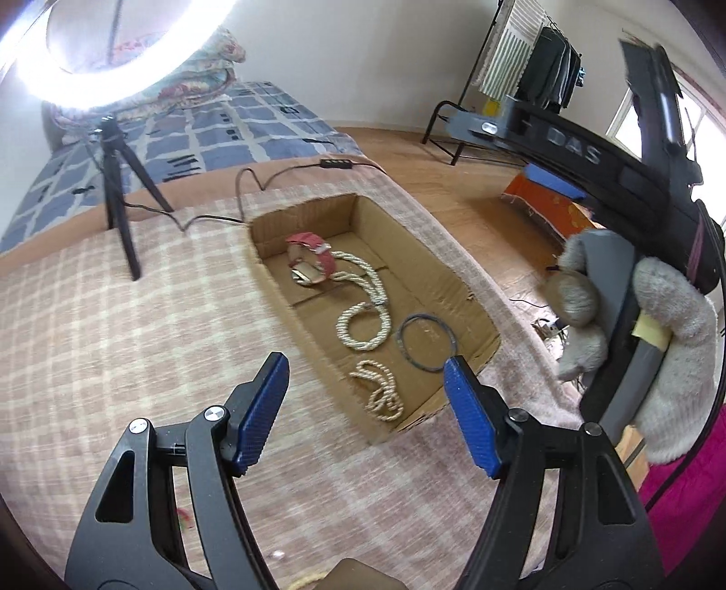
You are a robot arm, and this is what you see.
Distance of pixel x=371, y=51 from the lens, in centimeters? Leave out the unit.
125.5
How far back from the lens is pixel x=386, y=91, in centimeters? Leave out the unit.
155.2
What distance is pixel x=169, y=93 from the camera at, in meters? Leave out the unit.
0.614
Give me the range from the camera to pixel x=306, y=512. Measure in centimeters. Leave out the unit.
17.2
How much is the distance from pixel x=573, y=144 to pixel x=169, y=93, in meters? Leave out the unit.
1.113
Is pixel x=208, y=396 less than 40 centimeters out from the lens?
yes
